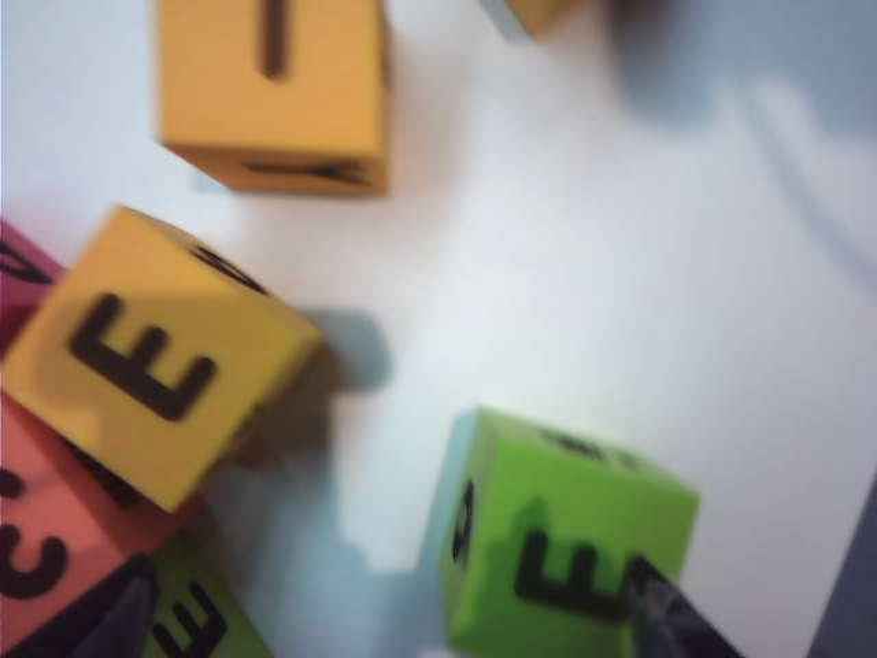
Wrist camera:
Q: Suppose this photo were printed on window glass so it reads correctly from indoors. Seen from indoors, is the green D-and-E cube near x=555, y=513 to the right or left of the red block near x=74, y=521?
A: Right.
Q: Assuming the lens faces north, is the red block near x=74, y=521 east or west of the green D-and-E cube near x=555, y=513?
A: West.
